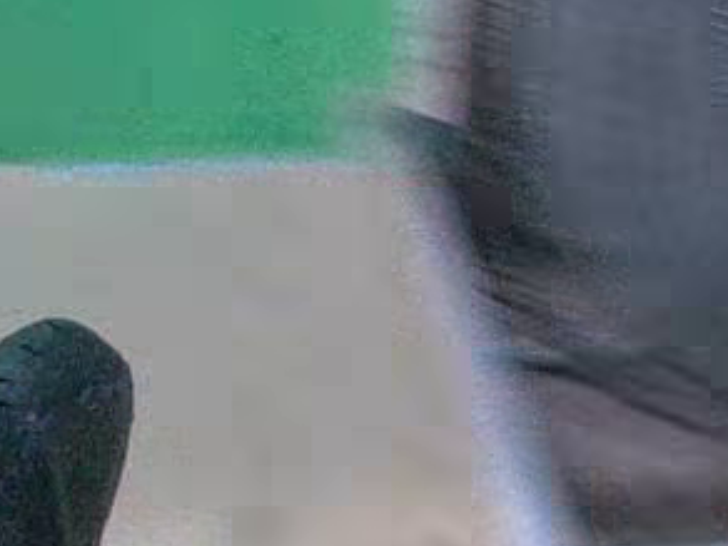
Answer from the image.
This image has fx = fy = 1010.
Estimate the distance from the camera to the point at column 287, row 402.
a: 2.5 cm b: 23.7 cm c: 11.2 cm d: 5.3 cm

b: 23.7 cm

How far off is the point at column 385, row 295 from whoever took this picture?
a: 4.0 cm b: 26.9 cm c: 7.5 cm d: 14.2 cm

b: 26.9 cm

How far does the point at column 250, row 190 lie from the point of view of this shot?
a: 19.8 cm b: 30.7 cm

b: 30.7 cm

